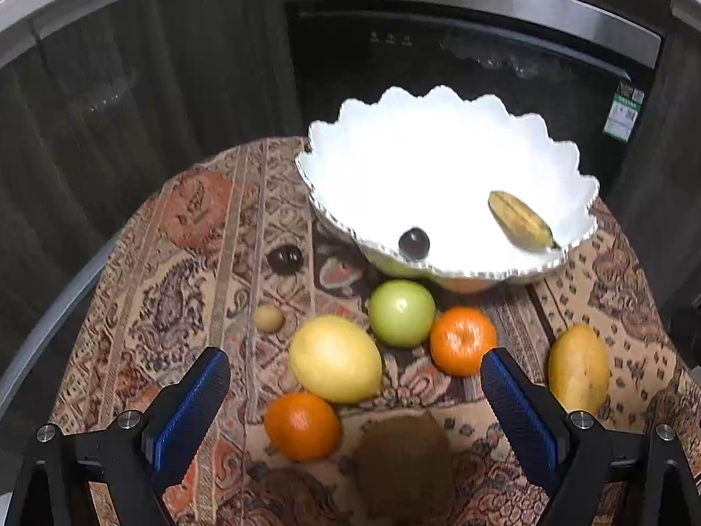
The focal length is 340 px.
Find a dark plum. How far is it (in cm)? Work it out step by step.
Position in the image: (413, 242)
Edge pixels: (403, 233), (426, 256)
Apparent size = sqrt((426 - 403)^2 + (256 - 233)^2) = 33 px
True size: about 2.7 cm
Distance from the camera = focal length * true size / apparent size = 340 * 2.7 / 33 = 27.8 cm
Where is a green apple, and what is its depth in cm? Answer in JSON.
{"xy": [402, 313], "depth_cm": 22.0}
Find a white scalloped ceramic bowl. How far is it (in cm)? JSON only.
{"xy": [445, 171], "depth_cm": 35.7}
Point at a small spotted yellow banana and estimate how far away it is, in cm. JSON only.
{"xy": [520, 220], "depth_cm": 26.5}
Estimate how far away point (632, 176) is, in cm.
37.1
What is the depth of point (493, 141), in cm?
35.6
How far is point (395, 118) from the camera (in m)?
0.372
